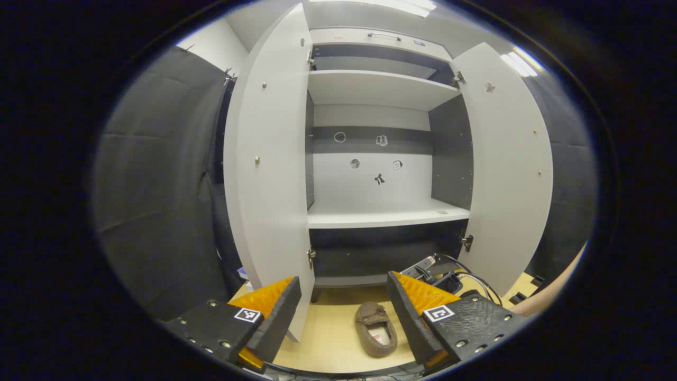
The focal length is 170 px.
closer to camera: pixel (x=274, y=290) or the cabinet at (x=381, y=159)? pixel (x=274, y=290)
Estimate the distance from the camera to pixel (x=371, y=165). No need to be exact. Say it as you would aloud. sixty-two centimetres
Compare pixel (x=450, y=251) with pixel (x=401, y=129): which one is closer to the camera? pixel (x=450, y=251)
Does pixel (x=359, y=203) lie beyond 160 centimetres of the camera? Return a boolean. false
quick q: pixel (x=427, y=209) under 20 centimetres from the cam? Return a boolean. false
Quick one: depth of pixel (x=365, y=153)? No need to be exact. Say it as you would aloud. sixty-one centimetres
